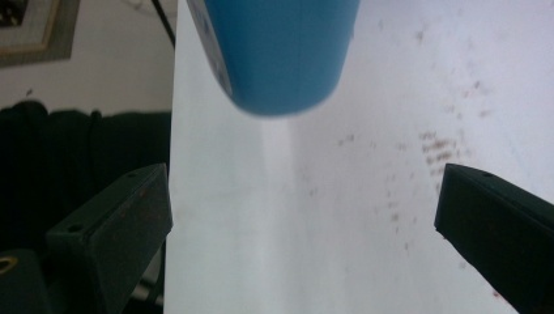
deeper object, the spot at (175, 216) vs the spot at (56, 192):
The spot at (56, 192).
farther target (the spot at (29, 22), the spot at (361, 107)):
The spot at (29, 22).
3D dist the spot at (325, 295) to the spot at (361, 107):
16.4cm.
